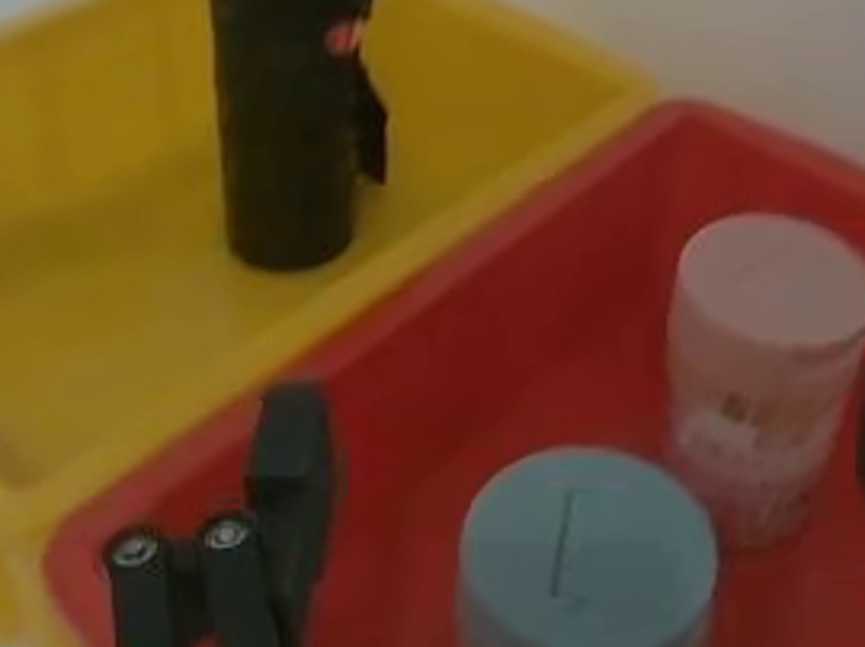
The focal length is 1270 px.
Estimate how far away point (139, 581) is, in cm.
14.2
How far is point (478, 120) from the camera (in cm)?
44.5
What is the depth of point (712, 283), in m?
0.309
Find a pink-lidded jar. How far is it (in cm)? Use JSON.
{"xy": [773, 312], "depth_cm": 30.2}
